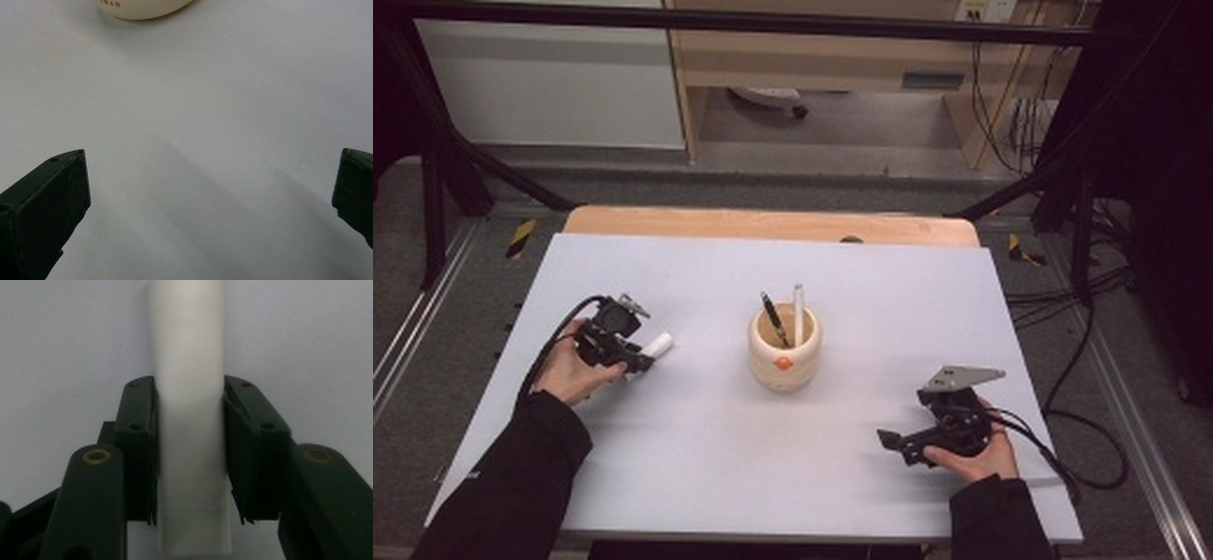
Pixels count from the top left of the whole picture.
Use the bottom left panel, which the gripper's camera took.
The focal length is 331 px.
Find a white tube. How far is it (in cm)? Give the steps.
Pixel: (188, 391)
Edge pixels: (159, 398), (221, 396)
Apparent span = √((221 − 159)² + (398 − 396)²) = 62 px
Real span ≈ 1.5 cm
Depth = focal length × real span / apparent span = 331 × 1.5 / 62 = 8.0 cm
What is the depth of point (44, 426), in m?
0.112
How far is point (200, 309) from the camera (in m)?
0.082
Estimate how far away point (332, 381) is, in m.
0.113
